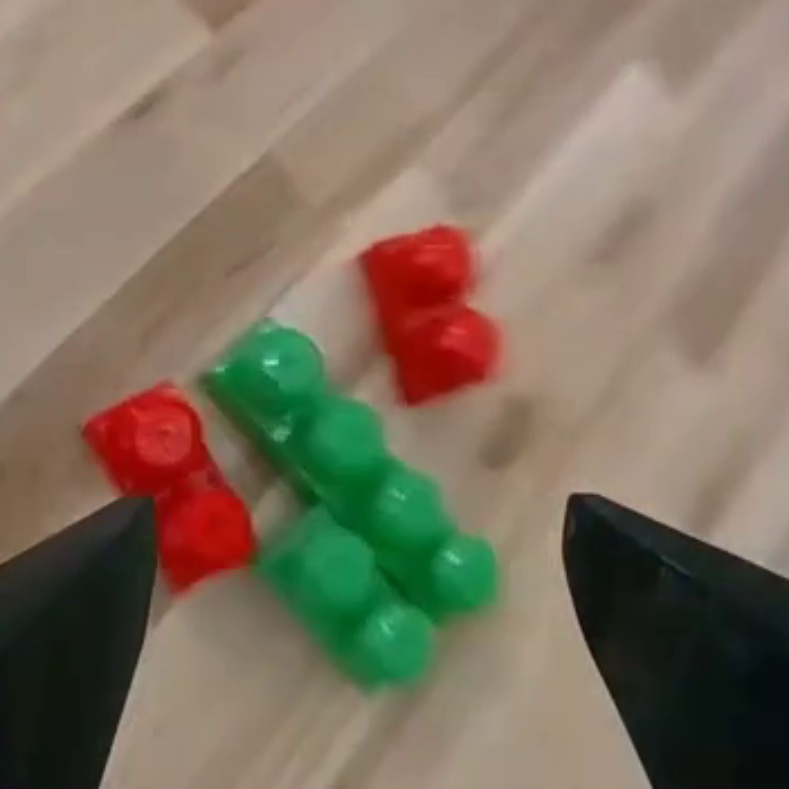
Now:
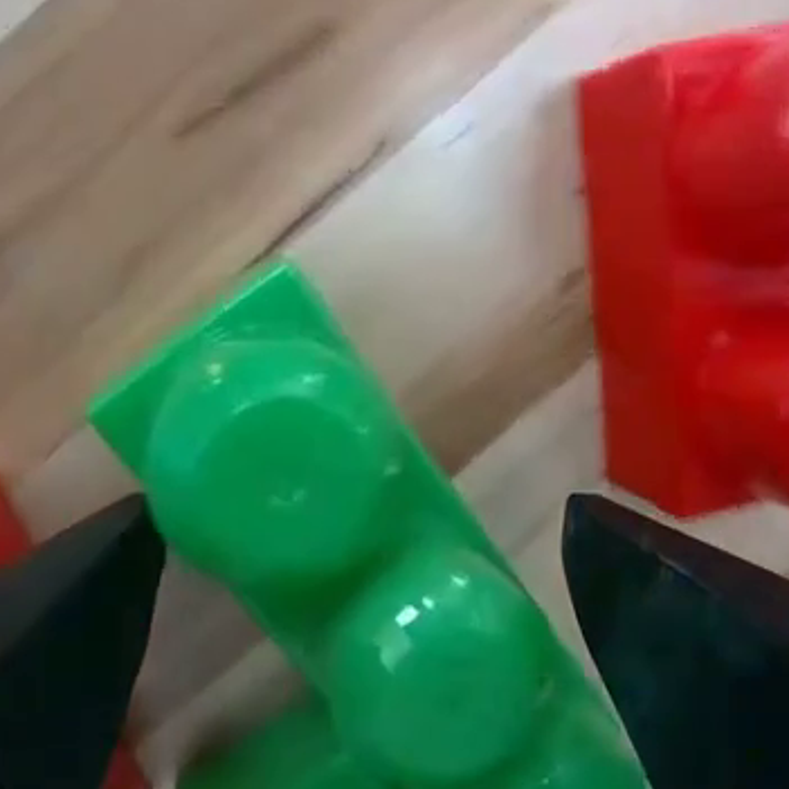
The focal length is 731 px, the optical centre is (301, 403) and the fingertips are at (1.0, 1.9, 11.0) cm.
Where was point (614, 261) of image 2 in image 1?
[385, 313]
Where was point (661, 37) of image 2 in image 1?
[380, 238]
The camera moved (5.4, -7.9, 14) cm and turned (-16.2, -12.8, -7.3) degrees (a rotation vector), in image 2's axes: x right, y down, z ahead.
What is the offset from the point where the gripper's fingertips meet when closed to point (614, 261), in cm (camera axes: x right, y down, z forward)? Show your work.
Same point in image 1: (385, 313)
Lens distortion: small
With the camera's turn undone = (385, 313) rotated by (16.2, 12.8, 7.3) degrees = (600, 102)
Disparity in y = 102 - 261 = -159 px
Pixels from centre = 102 - 403 = -301 px
Depth = (focal length · move down - pixels from centre · move ahead) / disparity = (731 · (-7.9) - (-301) · 14) / (-159) = (-5774.9 - (-4214)) / (-159) = -1560.9 / (-159) = 9.8 cm
Right of the camera = (x - centre x) · depth / focal length = (614 - 301) · 9.8 / 731 = 4.2 cm
Down from the camera = (y - centre y) · depth / focal length = (261 - 403) · 9.8 / 731 = -1.9 cm
From the fingertips = (right, down, depth) - fingertips = (4.2, -1.9, 9.8) - (1.0, 1.9, 11.0) = (3.2, -3.8, -1.2) cm
Between the fingers? no
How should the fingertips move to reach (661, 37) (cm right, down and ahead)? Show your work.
Same point in image 1: (380, 238)
Lens distortion: too large to triangulate
Depth ≈ 10.4 cm
Right of the camera = (x - centre x) · depth / focal length = (661 - 301) · 10.4 / 731 = 5.1 cm
Down from the camera = (y - centre y) · depth / focal length = (37 - 403) · 10.4 / 731 = -5.2 cm
From the fingertips = (right, down, depth) - fingertips = (5.1, -5.2, 10.4) - (1.0, 1.9, 11.0) = (4.1, -7.1, -0.6) cm
Between the fingers? no
